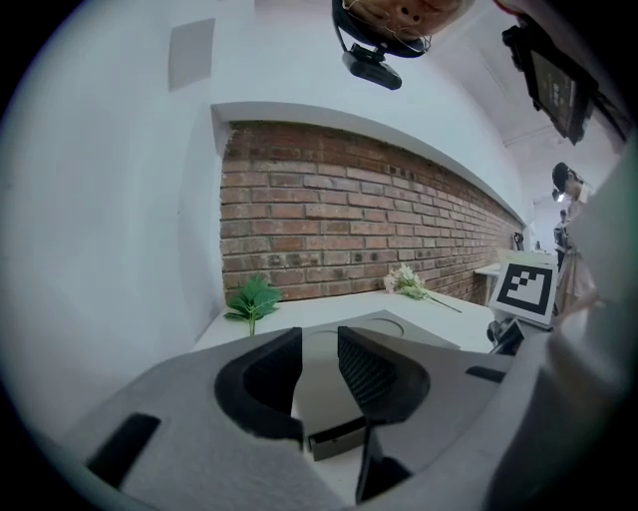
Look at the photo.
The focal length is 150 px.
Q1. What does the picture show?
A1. A gripper with black jaws faces a white table with a green leafy sprig and pale flowers in front of a brick wall.

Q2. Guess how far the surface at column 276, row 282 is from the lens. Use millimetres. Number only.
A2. 510

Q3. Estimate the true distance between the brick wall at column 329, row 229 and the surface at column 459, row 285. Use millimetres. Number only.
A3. 1028

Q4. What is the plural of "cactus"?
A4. Cacti or cactuses

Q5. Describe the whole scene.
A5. A gripper with dark, ridged jaws points toward a white surface holding a leafy green sprig and a stem of pale flowers. Behind it is a red-brown brick wall set into white walls. On the right are a black-and-white square marker and people in the background, and part of a person's face shows at the top.

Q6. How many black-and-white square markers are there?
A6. Just one

